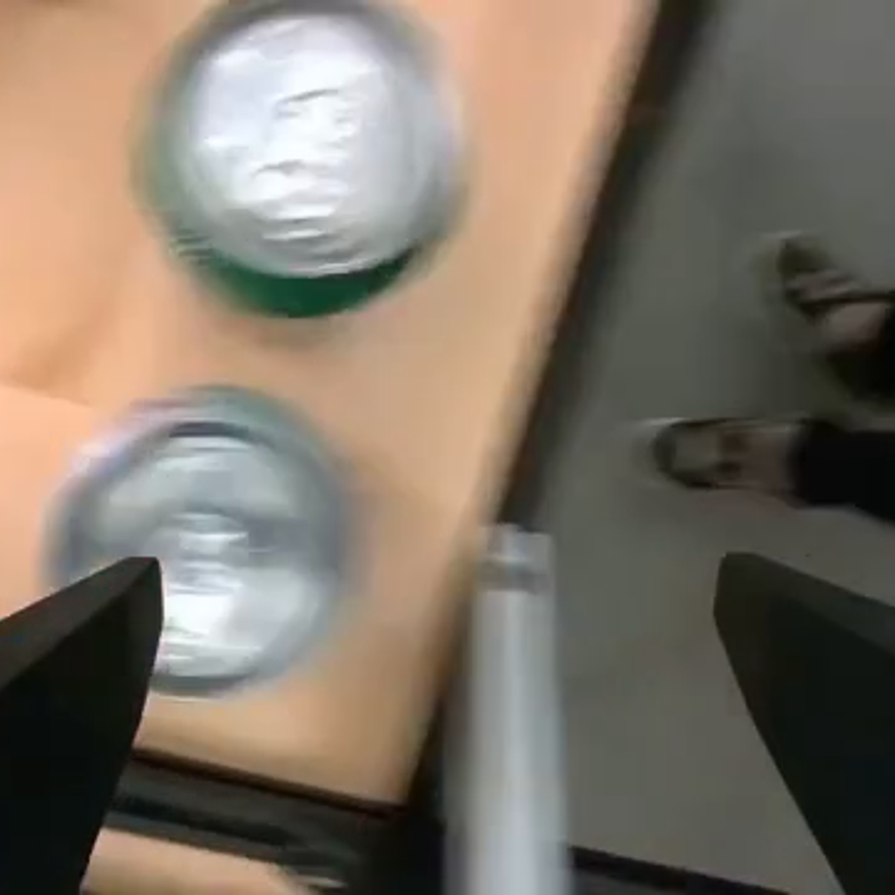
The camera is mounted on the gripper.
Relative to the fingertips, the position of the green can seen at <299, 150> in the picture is higher.
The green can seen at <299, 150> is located 91 mm from the end effector's fingertips.
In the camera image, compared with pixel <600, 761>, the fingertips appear higher.
